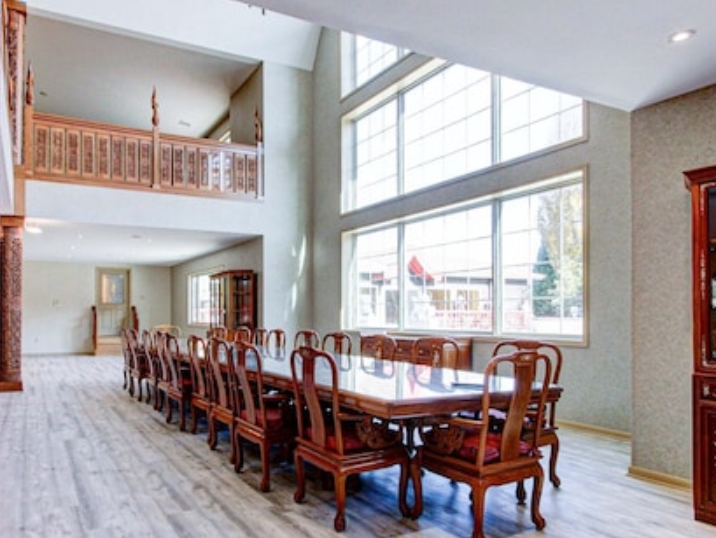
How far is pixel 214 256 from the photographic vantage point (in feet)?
36.2

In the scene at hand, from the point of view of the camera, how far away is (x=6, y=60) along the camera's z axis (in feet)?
13.5

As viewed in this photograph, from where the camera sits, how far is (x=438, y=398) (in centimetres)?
272

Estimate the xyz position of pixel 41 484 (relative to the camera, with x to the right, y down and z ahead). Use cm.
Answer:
(-214, 145, 319)

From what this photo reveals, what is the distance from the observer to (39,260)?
12.3 metres

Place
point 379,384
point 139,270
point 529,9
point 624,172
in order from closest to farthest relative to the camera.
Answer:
point 529,9 → point 379,384 → point 624,172 → point 139,270

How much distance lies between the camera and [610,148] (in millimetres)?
5267

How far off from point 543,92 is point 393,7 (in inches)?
152

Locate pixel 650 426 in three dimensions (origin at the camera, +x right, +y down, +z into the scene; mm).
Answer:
(1964, 1087, 3777)

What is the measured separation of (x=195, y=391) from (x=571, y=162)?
437cm

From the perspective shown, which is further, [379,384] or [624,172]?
[624,172]

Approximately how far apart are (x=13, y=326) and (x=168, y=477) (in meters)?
4.68

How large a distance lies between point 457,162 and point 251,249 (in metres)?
4.01

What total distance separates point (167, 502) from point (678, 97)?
416cm

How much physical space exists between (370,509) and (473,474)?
73 centimetres

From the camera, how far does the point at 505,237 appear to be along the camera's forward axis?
6.35m

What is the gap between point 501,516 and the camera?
9.90 ft

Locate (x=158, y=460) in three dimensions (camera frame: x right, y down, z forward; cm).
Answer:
(-158, 151, 385)

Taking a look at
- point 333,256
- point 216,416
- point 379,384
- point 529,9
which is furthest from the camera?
point 333,256

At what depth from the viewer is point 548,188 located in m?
5.90

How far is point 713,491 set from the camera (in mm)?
3030

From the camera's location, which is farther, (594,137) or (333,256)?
(333,256)
